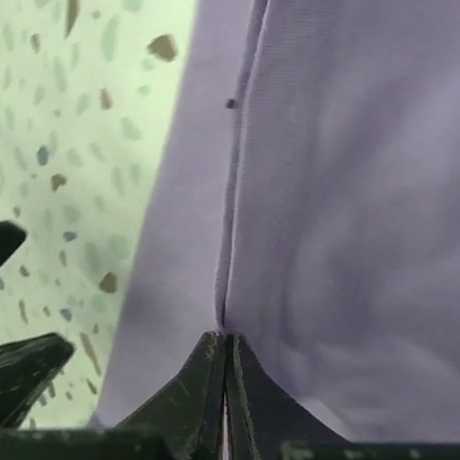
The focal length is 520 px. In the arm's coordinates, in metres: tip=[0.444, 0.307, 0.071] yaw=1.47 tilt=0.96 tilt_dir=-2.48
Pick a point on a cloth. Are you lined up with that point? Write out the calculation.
Cloth: at (408, 214)
Where the gripper would land if lowered vertically: (323, 304)
Error right in the picture ≈ 0.030 m
Error up in the picture ≈ 0.034 m
Picture right, in the arm's axes = (cos(yaw), sin(yaw)) = (cos(1.47), sin(1.47)) = (0.101, 0.995)
Picture up, in the arm's axes = (-sin(yaw), cos(yaw)) = (-0.995, 0.101)
Move = error right × picture right + error up × picture up = 0.030 × (0.101, 0.995) + 0.034 × (-0.995, 0.101) = (-0.031, 0.033) m
Goal = tip + move = (0.444, 0.307) + (-0.031, 0.033) = (0.413, 0.340) m
Length of the move = √((-0.031)² + 0.033²) = 0.045 m
Lined up (within 0.02 m)? 0.045 ≥ 0.02, so no
